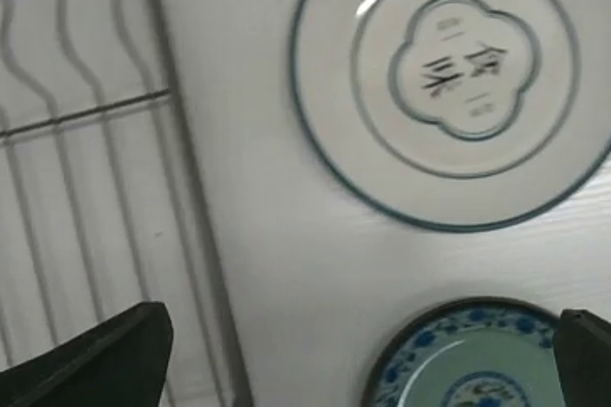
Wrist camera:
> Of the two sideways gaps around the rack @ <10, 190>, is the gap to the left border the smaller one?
yes
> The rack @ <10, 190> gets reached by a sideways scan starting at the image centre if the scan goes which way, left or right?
left
